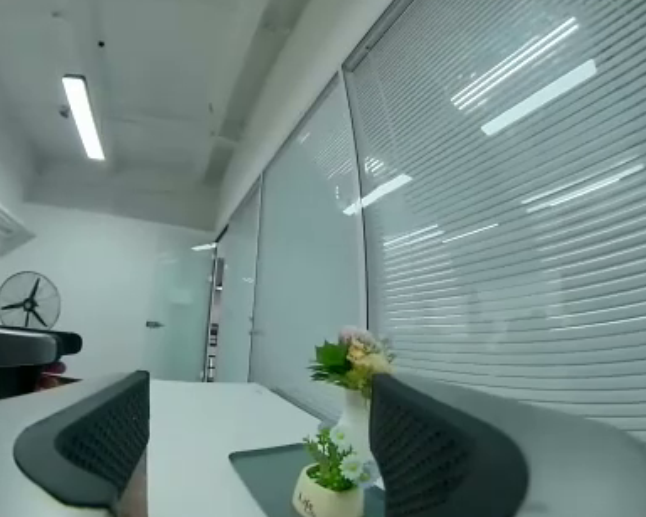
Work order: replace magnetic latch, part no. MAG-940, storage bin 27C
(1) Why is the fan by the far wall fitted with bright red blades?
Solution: Its blades are black, not red.
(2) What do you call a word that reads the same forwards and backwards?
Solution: A palindrome
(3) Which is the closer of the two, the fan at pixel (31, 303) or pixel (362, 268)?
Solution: When the fan at pixel (31, 303) and pixel (362, 268) are compared by distance to the camera, the closer is pixel (362, 268).
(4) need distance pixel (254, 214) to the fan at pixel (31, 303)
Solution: The Euclidean distance from pixel (254, 214) to the fan at pixel (31, 303) measures 2.49 m.
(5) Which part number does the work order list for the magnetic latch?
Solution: The work order lists part number MAG-940.
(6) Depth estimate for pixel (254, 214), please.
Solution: The distance from the camera to pixel (254, 214) is 1.96 m.
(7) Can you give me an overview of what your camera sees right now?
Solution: I see an indoor room with white walls, a lit ceiling light and a row of glass panels with blinds along the right. Below is a white tabletop with flowers and a small potted plant on a dark mat, and my two gripper fingers frame the view. A fan and a glass door are visible toward the back.
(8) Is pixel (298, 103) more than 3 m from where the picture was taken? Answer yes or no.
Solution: No
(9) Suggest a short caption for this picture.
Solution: Flowers on a white office table, seen between gripper fingers
